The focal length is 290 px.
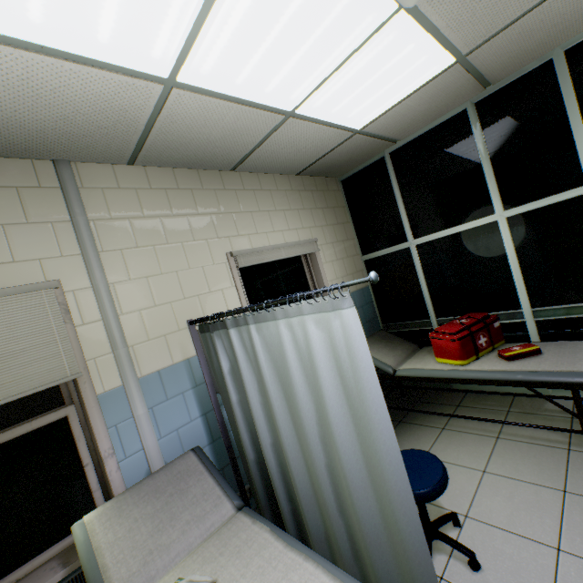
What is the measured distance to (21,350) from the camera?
1.78 meters

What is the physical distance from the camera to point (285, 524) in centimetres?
188

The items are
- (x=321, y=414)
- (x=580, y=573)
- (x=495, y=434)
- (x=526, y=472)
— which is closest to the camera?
(x=321, y=414)

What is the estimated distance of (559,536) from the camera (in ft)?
5.88

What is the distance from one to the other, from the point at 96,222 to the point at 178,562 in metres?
2.26

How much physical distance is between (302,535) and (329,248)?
307cm

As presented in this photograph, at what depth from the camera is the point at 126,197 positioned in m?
2.39

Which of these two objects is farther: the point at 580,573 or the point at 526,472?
the point at 526,472

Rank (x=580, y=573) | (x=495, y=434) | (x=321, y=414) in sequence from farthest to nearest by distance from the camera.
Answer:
(x=495, y=434) > (x=580, y=573) > (x=321, y=414)

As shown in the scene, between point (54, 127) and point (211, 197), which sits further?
point (211, 197)

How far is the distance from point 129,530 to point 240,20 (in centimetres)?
279

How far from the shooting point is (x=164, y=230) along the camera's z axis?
255 cm

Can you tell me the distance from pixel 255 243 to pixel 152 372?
1.62 m

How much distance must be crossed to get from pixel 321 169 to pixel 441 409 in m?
3.35

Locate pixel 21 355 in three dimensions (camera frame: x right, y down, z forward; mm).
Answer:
(-1647, 392, 1777)

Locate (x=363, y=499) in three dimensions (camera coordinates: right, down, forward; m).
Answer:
(0.34, 1.00, 1.40)

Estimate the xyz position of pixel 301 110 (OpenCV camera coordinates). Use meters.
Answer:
(0.08, -1.47, 2.38)

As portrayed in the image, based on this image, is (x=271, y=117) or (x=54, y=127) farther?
(x=271, y=117)

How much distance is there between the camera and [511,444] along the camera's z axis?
2633 mm

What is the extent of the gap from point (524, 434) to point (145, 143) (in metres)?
4.12

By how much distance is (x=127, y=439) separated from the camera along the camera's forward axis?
2.11 m

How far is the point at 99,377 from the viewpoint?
206 centimetres

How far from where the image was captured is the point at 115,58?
1.46 m
